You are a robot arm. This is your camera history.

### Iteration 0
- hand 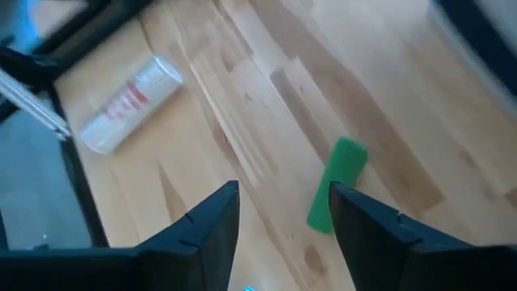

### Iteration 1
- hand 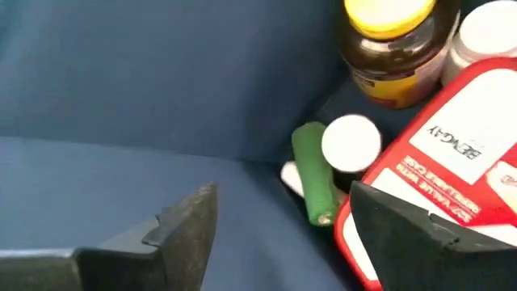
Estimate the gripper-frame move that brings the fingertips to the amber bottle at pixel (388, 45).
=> Right by 0.06 m / up by 0.06 m / forward by 0.07 m

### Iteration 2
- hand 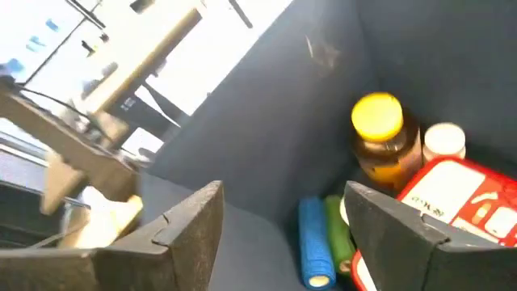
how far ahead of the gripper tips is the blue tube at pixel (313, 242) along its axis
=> 0.13 m

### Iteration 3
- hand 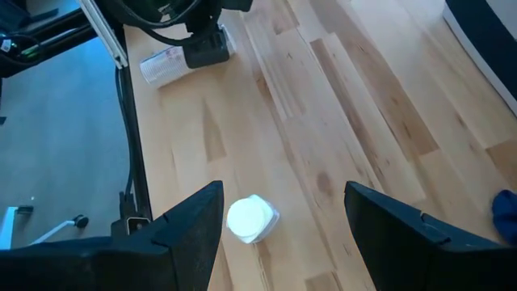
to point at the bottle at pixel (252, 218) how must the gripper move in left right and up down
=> Left by 0.02 m / down by 0.11 m
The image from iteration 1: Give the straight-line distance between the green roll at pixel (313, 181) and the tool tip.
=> 0.12 m

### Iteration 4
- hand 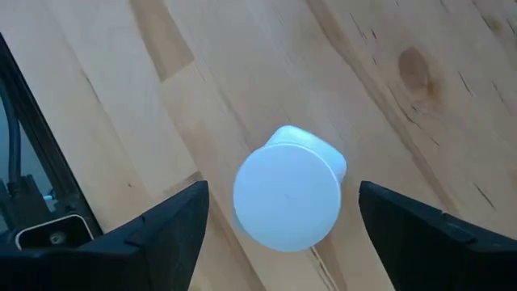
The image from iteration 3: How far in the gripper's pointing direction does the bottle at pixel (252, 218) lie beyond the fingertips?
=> 0.14 m
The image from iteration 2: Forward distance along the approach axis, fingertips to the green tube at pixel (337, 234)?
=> 0.15 m
